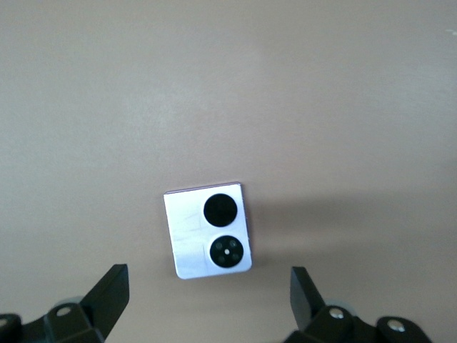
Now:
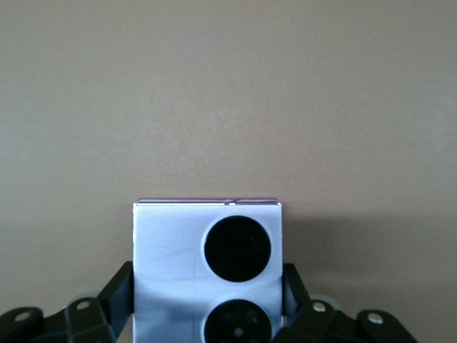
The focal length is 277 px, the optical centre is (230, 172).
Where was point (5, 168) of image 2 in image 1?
[81, 174]
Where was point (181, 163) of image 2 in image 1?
[190, 164]
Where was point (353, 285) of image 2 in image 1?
[297, 228]
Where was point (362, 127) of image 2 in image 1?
[298, 134]
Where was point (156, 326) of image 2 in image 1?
[185, 257]
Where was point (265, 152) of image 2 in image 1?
[241, 153]
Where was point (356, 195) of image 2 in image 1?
[296, 175]
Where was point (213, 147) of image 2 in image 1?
[209, 153]
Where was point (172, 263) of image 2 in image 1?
[191, 222]
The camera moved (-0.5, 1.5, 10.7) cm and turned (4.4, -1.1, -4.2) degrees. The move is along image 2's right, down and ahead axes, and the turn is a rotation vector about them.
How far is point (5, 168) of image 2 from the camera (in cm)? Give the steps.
Match in image 1: (81, 174)
Lens distortion: small
Corrected for the turn = (81, 174) rotated by (-4.4, 1.1, 4.2) degrees = (87, 185)
Disparity in x = 87 - 5 = 82 px
Pixels from centre = 87 - 230 = -143 px
Depth = (focal length * move right - pixels from centre * move ahead) / disparity = (277 * (-0.5) - (-143) * 10.7) / 82 = (-138.5 - (-1530.1)) / 82 = 1391.6 / 82 = 17.0 cm
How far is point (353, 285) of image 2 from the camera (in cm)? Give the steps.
Match in image 1: (297, 228)
Lens distortion: small
Corrected for the turn = (297, 228) rotated by (-4.4, 1.1, 4.2) degrees = (299, 256)
Disparity in x = 299 - 353 = -54 px
Pixels from centre = 299 - 230 = 69 px
Depth = (focal length * move right - pixels from centre * move ahead) / disparity = (277 * (-0.5) - 69 * 10.7) / (-54) = (-138.5 - 738.3) / (-54) = -876.8 / (-54) = 16.2 cm
